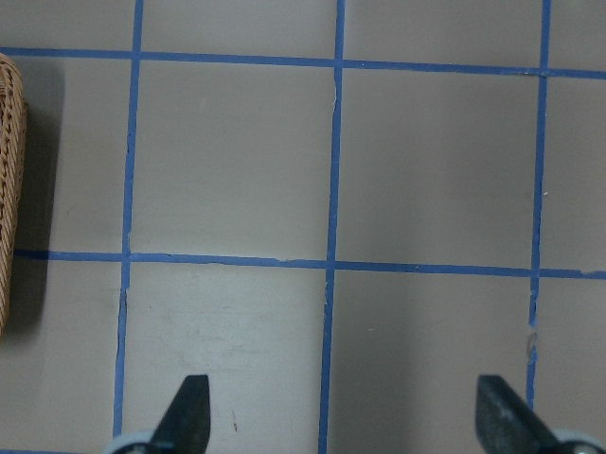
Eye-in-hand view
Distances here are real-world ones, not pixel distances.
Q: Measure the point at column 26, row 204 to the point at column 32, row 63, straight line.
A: About 16.4 cm
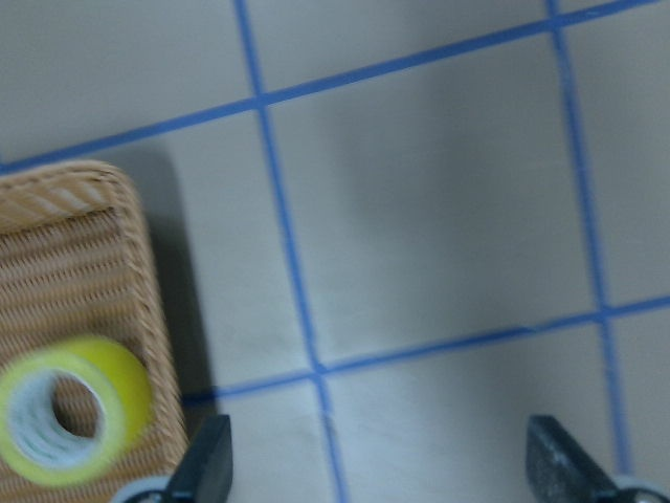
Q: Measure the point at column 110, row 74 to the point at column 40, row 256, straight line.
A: About 16.2 cm
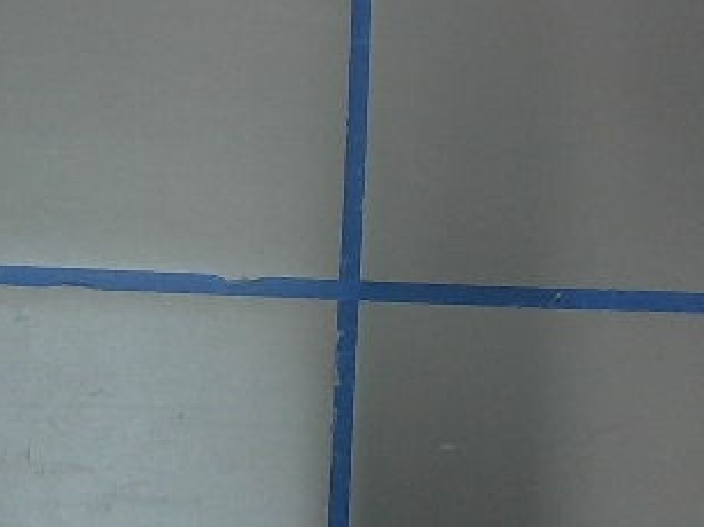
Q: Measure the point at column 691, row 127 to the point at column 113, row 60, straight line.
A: About 27.9 cm
